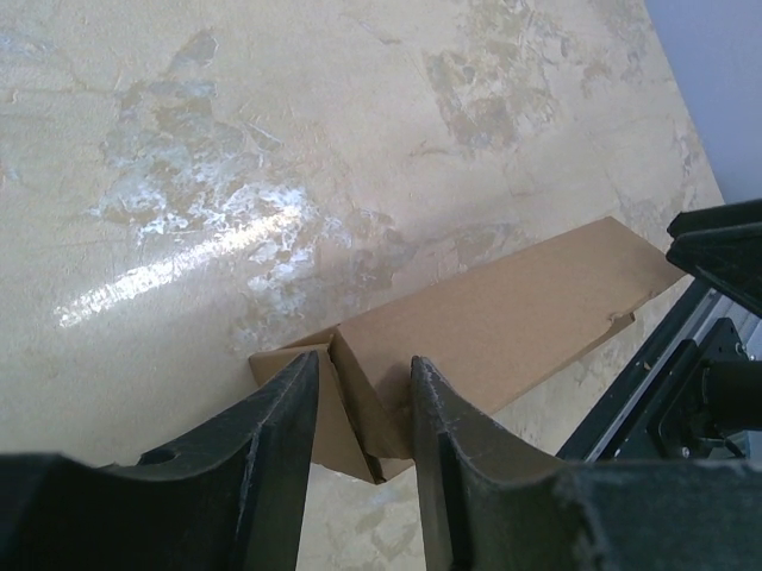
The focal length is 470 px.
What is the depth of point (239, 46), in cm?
25.2
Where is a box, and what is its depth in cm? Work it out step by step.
Location: (498, 326)
Endpoints: (450, 279), (500, 408)
Apparent span = √((500 − 450)² + (408 − 279)²) = 138 px
True span ≈ 5.1 cm
Depth = focal length × true span / apparent span = 470 × 5.1 / 138 = 17.4 cm
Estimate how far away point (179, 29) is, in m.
0.235
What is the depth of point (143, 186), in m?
0.214
